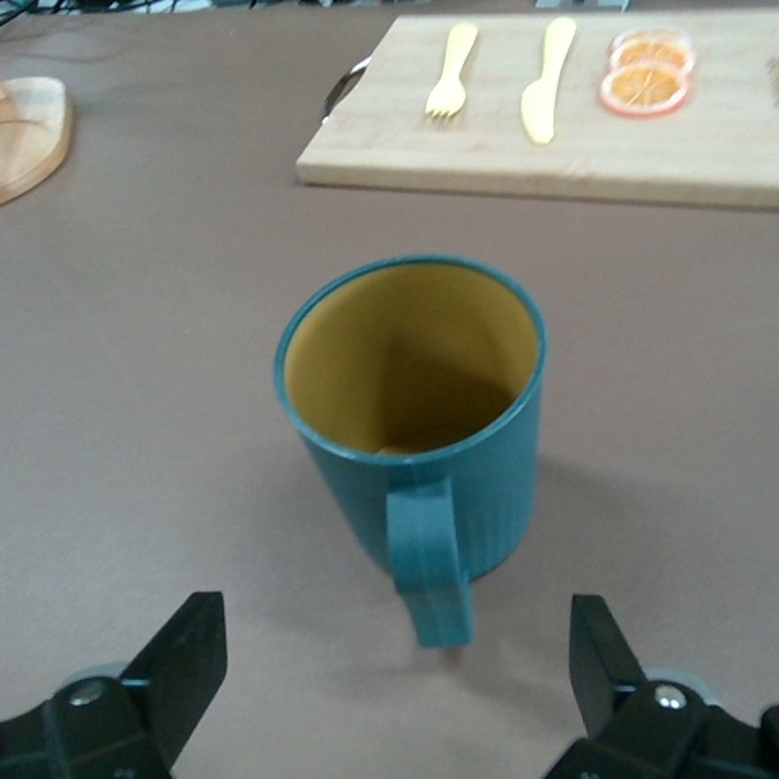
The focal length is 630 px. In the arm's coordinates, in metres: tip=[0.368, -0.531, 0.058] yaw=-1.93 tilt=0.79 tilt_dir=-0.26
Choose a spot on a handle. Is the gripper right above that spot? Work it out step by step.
Handle: at (434, 585)
Where the gripper would land: (428, 701)
Error right in the image ~ 0.011 m
Error up in the image ~ 0.011 m
Image right, in the arm's axes = (cos(yaw), sin(yaw)) = (cos(-1.93), sin(-1.93)) = (-0.352, -0.936)
Image up, in the arm's axes = (-sin(yaw), cos(yaw)) = (0.936, -0.352)
Move = error right * image right + error up * image up = 0.011 * (-0.352, -0.936) + 0.011 * (0.936, -0.352) = (0.006, -0.014) m
New position = tip + move = (0.368, -0.531) + (0.006, -0.014) = (0.374, -0.545) m
Distance to move = sqrt(0.006**2 + (-0.014)**2) = 0.015 m
Lined up (within 0.02 m)? 0.015 < 0.02, so yes
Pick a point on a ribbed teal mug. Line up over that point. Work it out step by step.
Ribbed teal mug: at (408, 374)
Where the gripper would land: (428, 701)
Error right in the image ~ -0.003 m
Error up in the image ~ 0.112 m
Image right, in the arm's axes = (cos(yaw), sin(yaw)) = (cos(-1.93), sin(-1.93)) = (-0.352, -0.936)
Image up, in the arm's axes = (-sin(yaw), cos(yaw)) = (0.936, -0.352)
Move = error right * image right + error up * image up = -0.003 * (-0.352, -0.936) + 0.112 * (0.936, -0.352) = (0.106, -0.037) m
New position = tip + move = (0.368, -0.531) + (0.106, -0.037) = (0.474, -0.568) m
Distance to move = sqrt(0.106**2 + (-0.037)**2) = 0.112 m
Lined up to begin with (within 0.02 m)? 0.112 >= 0.02, so no
